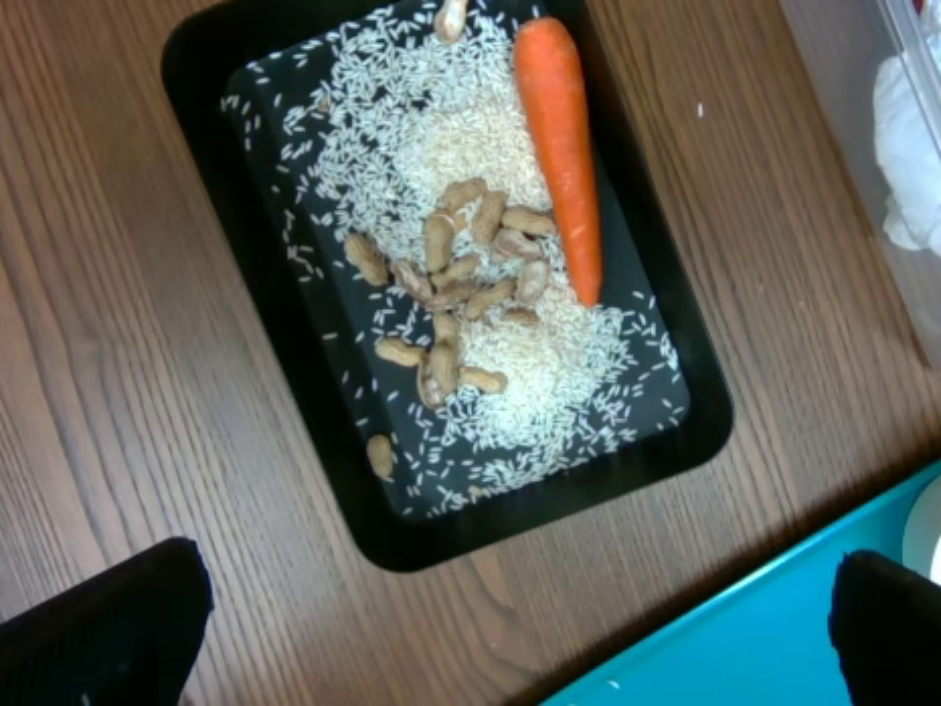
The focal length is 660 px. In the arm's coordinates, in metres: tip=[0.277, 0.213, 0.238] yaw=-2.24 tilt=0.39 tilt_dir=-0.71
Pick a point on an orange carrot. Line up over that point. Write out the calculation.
Orange carrot: at (549, 71)
Spot straight below the gripper: (511, 379)
Error right in the picture: about 0.015 m
Error up in the picture: about 0.142 m
Picture right, in the arm's axes = (cos(yaw), sin(yaw)) = (cos(-2.24), sin(-2.24)) = (-0.620, -0.784)
Picture up, in the arm's axes = (-sin(yaw), cos(yaw)) = (0.784, -0.620)
Move = error right * picture right + error up * picture up = 0.015 * (-0.620, -0.784) + 0.142 * (0.784, -0.620) = (0.102, -0.100) m
Goal = tip + move = (0.277, 0.213) + (0.102, -0.100) = (0.379, 0.113) m
Length of the move = sqrt(0.102^2 + (-0.100)^2) = 0.143 m
Lined up already (within 0.02 m)? 0.143 >= 0.02, so no
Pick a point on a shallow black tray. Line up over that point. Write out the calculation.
Shallow black tray: at (292, 9)
Spot straight below the gripper: (511, 379)
Error right in the picture: about -0.104 m
Error up in the picture: about 0.174 m
Picture right, in the arm's axes = (cos(yaw), sin(yaw)) = (cos(-2.24), sin(-2.24)) = (-0.620, -0.784)
Picture up, in the arm's axes = (-sin(yaw), cos(yaw)) = (0.784, -0.620)
Move = error right * picture right + error up * picture up = -0.104 * (-0.620, -0.784) + 0.174 * (0.784, -0.620) = (0.201, -0.026) m
Goal = tip + move = (0.277, 0.213) + (0.201, -0.026) = (0.478, 0.187) m
Length of the move = sqrt(0.201^2 + (-0.026)^2) = 0.203 m
Lined up already (within 0.02 m)? 0.203 >= 0.02, so no
